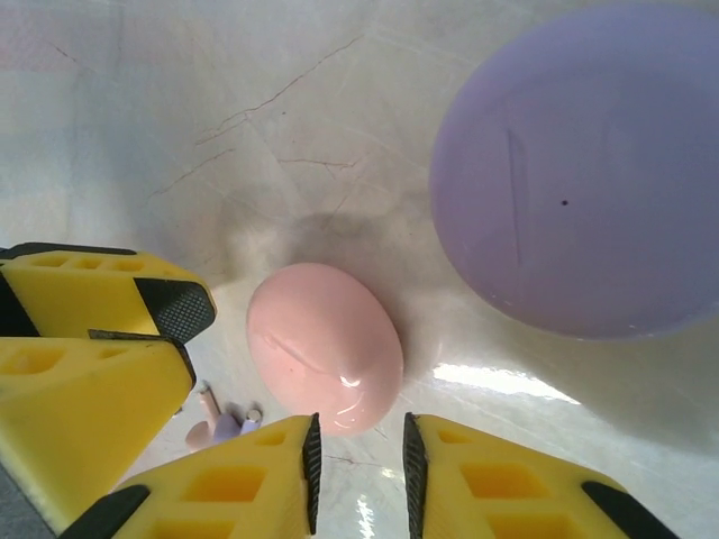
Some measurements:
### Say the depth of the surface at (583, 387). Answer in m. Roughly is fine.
0.09

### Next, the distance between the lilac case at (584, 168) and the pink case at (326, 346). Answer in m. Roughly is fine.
0.07

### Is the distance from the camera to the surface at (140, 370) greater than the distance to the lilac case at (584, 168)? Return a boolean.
True

